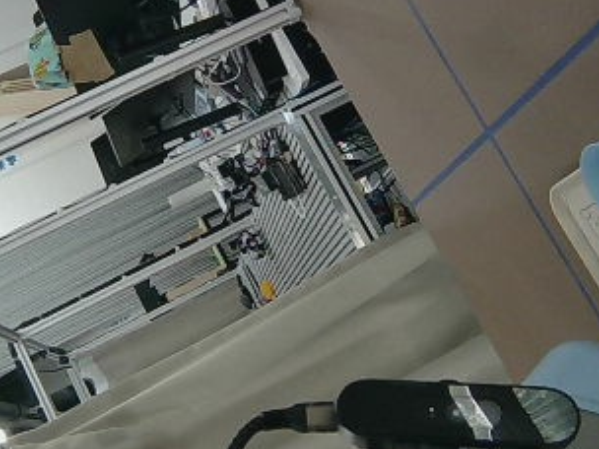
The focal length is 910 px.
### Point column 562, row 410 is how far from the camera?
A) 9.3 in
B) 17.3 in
B)

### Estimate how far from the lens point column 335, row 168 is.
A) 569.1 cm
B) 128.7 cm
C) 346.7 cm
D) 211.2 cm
D)

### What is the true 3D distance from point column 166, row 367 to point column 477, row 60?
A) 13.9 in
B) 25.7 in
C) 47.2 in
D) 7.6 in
C)

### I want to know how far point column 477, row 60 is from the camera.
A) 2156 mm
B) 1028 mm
B)

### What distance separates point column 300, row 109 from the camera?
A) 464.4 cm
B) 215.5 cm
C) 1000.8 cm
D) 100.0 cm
B)

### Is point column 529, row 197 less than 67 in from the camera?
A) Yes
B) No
A)

